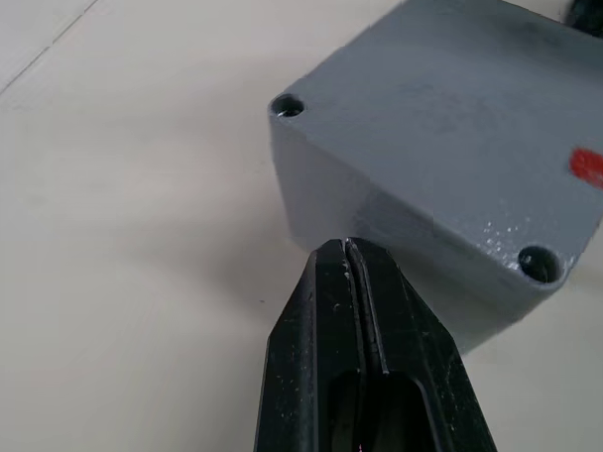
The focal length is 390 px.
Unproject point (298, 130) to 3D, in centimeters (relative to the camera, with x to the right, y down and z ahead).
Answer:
(-0.1, -2.1, 8.7)

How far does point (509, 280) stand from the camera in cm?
7.3

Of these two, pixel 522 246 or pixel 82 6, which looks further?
pixel 82 6

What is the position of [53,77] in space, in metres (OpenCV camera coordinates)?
(-0.129, -0.077, 0.200)

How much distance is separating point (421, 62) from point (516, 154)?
3.5 centimetres

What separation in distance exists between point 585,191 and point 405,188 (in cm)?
3.7

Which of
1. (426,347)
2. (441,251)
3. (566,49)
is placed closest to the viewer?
(426,347)

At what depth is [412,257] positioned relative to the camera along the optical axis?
0.278 feet

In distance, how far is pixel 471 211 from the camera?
3.04 inches

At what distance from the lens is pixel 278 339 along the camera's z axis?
65 mm

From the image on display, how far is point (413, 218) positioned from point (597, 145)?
0.046 meters

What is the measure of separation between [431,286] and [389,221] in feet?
0.060

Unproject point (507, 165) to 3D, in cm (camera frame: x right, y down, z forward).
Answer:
(4.5, -1.3, 8.3)

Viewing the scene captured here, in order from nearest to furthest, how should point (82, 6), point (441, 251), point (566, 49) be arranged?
point (441, 251) → point (566, 49) → point (82, 6)

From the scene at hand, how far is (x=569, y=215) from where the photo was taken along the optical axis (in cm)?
7.5

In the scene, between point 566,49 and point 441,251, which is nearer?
point 441,251

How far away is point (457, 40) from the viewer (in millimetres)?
104

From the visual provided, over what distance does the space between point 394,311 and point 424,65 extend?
0.219 ft

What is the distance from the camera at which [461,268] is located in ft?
0.263

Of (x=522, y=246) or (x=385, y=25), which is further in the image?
(x=385, y=25)

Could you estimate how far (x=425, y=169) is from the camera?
82 mm

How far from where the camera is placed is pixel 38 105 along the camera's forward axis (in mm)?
191
